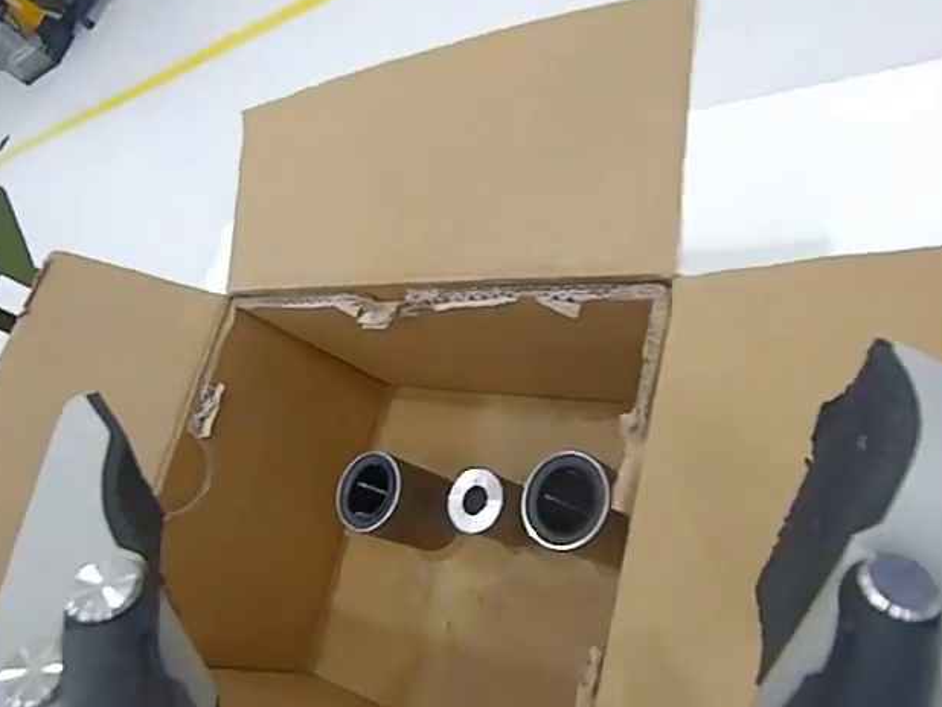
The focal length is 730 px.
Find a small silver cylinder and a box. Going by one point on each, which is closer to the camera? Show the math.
Small silver cylinder: pixel (386, 499), depth ≈ 43.2 cm
Box: pixel (454, 281), depth ≈ 34.5 cm
Comparison: 34.5 < 43.2
Closer to the camera: box
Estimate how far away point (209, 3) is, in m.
2.847
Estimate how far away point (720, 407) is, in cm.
24.8
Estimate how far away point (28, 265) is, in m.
0.861
